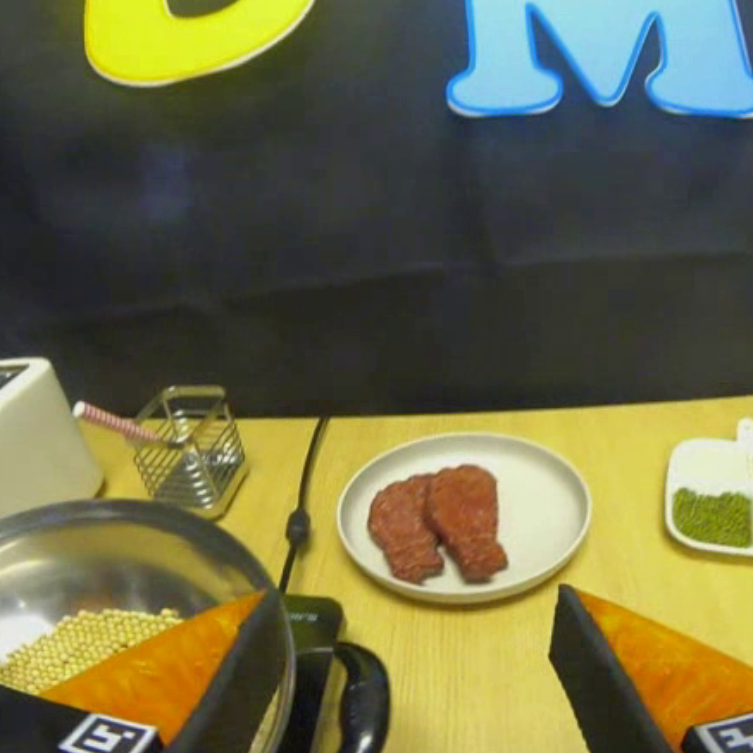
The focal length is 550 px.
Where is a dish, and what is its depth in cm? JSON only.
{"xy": [541, 485], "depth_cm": 47.2}
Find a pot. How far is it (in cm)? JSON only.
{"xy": [66, 559], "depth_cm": 28.1}
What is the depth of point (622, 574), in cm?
37.3
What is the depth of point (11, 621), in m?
0.244
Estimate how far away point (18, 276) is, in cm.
58.7
